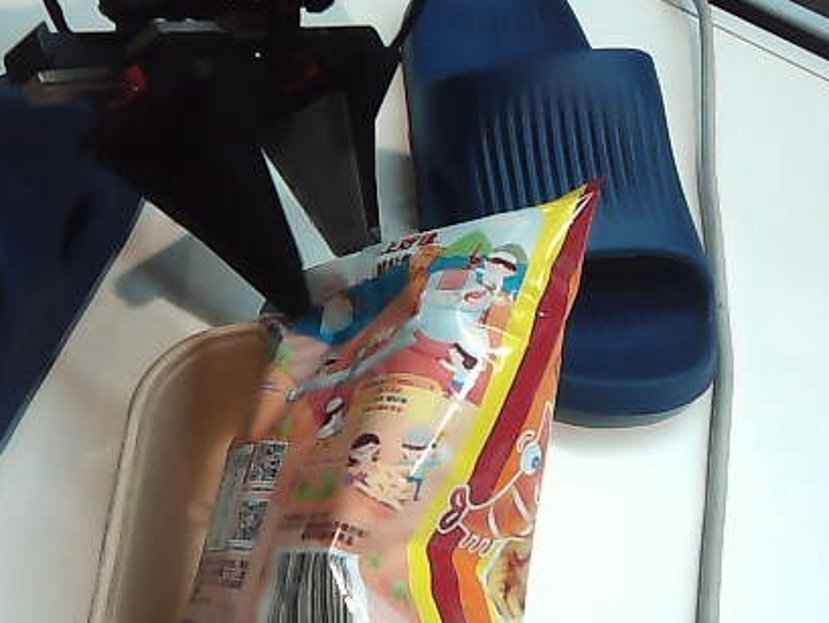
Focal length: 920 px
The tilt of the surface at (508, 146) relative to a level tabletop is 27 deg.
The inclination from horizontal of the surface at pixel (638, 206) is 18 deg.
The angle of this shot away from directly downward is 36 deg.
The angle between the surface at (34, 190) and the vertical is 39 deg.
